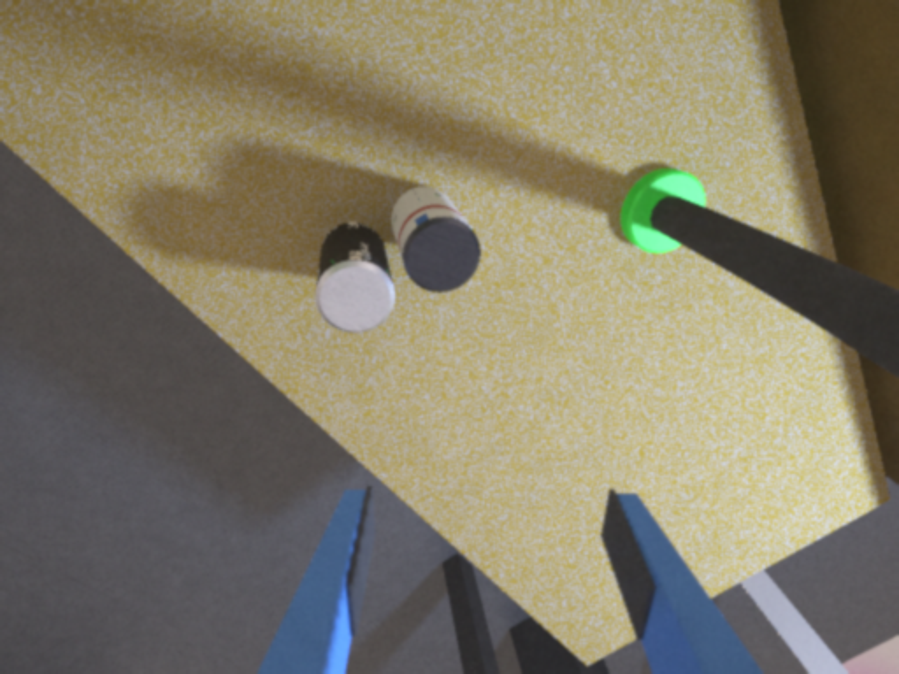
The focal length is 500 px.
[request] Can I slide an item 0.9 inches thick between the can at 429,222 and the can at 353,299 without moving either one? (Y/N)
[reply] N
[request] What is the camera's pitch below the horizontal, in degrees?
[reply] 60°
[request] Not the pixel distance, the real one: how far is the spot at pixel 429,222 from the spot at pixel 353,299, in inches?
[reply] 3.5 inches
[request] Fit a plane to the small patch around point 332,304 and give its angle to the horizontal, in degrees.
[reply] 1°
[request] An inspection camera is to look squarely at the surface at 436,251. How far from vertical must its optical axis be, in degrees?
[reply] 0°
